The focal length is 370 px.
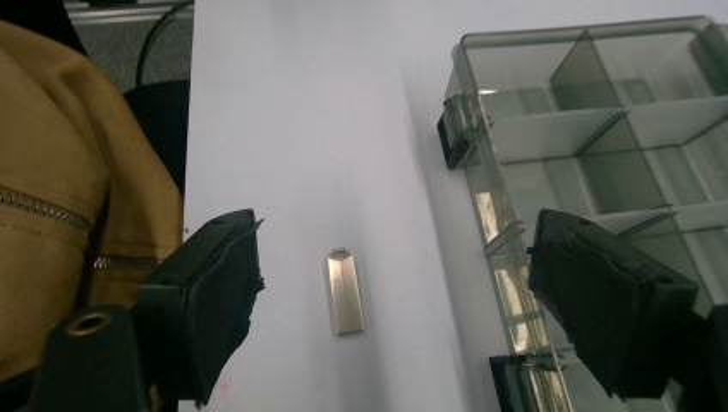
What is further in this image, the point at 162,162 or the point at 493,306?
the point at 162,162

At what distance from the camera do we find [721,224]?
17.8 centimetres

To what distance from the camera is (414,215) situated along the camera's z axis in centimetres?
18.6

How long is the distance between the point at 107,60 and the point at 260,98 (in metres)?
1.031

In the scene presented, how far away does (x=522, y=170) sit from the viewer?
0.641 feet

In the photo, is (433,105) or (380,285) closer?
(380,285)

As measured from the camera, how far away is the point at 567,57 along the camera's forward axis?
0.194 meters

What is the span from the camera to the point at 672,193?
194 millimetres

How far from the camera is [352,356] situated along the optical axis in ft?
0.528

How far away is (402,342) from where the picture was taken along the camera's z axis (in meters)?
0.164

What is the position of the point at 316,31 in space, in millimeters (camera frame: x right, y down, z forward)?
(-29, -108, 231)

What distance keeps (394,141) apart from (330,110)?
0.040 m

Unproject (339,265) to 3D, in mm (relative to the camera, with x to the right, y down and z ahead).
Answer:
(-11, 27, 171)

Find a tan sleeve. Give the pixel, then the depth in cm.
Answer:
(52, 172), 17.7 cm

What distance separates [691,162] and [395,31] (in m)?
0.181

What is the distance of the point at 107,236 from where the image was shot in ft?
0.708

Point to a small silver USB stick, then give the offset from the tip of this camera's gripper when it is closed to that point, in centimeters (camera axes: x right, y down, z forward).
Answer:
(345,292), offset (-1.7, 3.2, 5.4)

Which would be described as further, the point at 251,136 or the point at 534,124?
the point at 251,136

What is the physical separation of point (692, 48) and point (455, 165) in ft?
0.454
